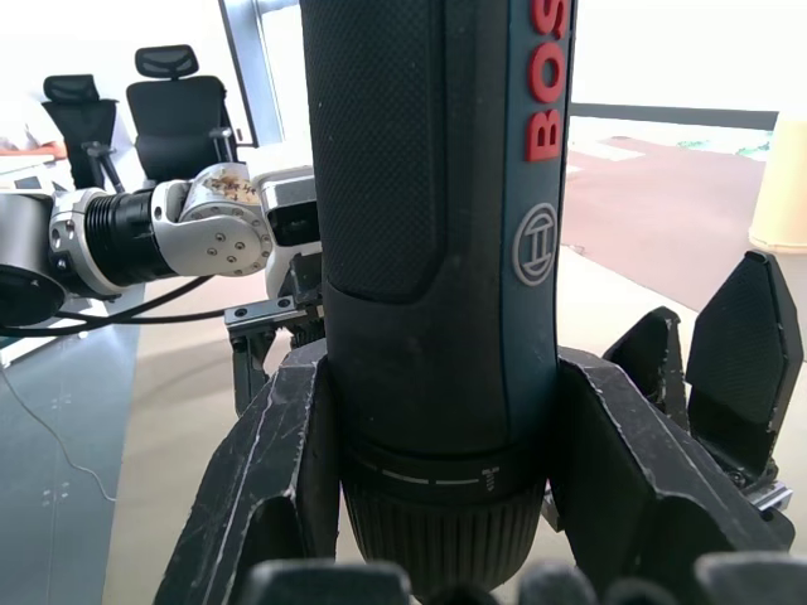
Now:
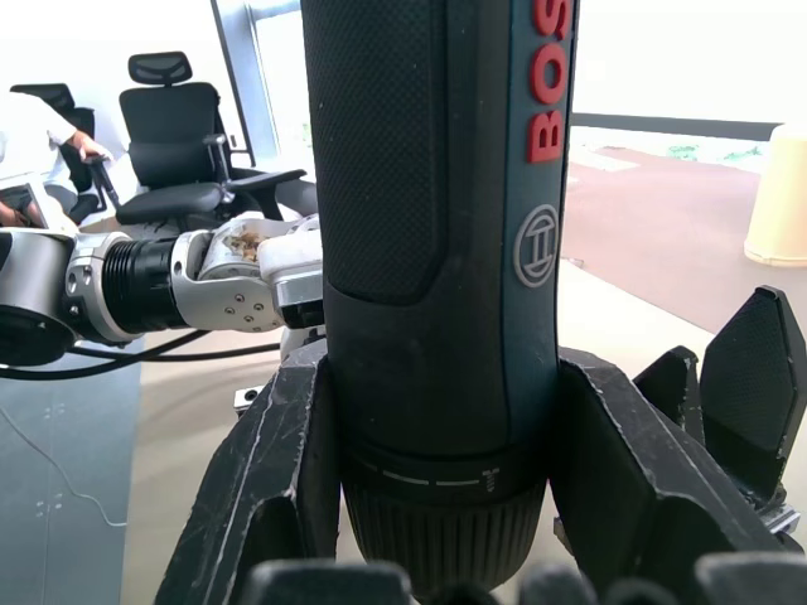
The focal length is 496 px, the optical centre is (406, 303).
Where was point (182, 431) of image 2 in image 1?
[177, 408]
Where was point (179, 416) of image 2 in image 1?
[175, 393]
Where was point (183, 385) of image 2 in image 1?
[180, 363]
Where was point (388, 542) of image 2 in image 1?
on the gripper
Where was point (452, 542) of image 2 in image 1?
on the gripper
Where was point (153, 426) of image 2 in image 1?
[149, 403]
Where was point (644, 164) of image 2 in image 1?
[650, 154]
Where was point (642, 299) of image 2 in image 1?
[643, 283]
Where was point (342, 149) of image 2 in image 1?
on the gripper
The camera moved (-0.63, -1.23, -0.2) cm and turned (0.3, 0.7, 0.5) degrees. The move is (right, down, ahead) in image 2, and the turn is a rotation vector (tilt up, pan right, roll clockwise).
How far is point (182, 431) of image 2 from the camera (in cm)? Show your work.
In image 1: (177, 408)
Lens distortion: small
Corrected for the turn = (177, 408) rotated by (-0.3, -0.7, -0.5) degrees = (170, 413)
Disparity in y = 413 − 431 = -18 px
Pixels from centre = 413 − 303 = 110 px
Depth = (focal length × move down − pixels from centre × move ahead) / disparity = (496 × (-1.23) − 110 × (-0.2)) / (-18) = (-610.08 − (-22)) / (-18) = -588.08 / (-18) = 32.7 cm
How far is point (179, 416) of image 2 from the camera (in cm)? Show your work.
In image 1: (175, 393)
Lens distortion: small
Corrected for the turn = (175, 393) rotated by (-0.3, -0.7, -0.5) degrees = (168, 398)
Disparity in y = 398 − 416 = -18 px
Pixels from centre = 398 − 303 = 95 px
Depth = (focal length × move down − pixels from centre × move ahead) / disparity = (496 × (-1.23) − 95 × (-0.2)) / (-18) = (-610.08 − (-19)) / (-18) = -591.08 / (-18) = 32.8 cm
